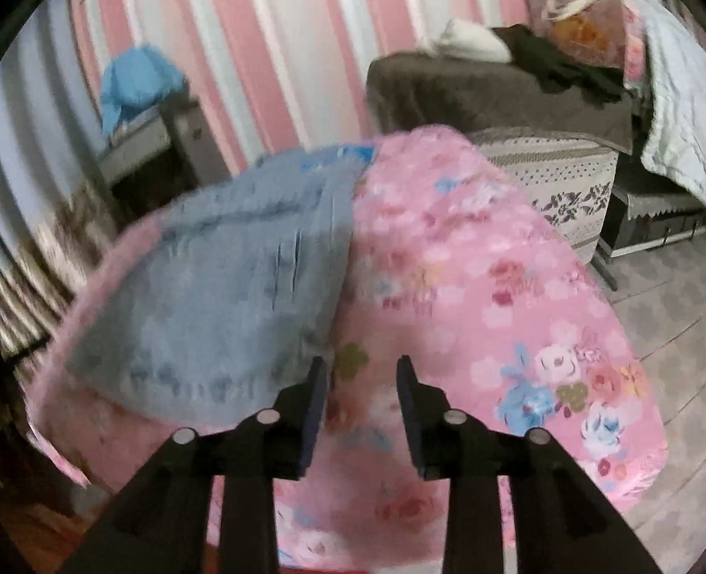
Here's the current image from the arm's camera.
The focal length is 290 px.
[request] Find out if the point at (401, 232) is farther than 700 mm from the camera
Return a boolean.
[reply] False
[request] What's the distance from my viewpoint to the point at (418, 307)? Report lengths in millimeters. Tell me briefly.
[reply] 224 mm or so.
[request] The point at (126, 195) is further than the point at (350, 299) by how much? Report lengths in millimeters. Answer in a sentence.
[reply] The point at (126, 195) is farther by 507 mm.
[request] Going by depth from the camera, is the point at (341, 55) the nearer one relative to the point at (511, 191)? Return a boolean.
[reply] False
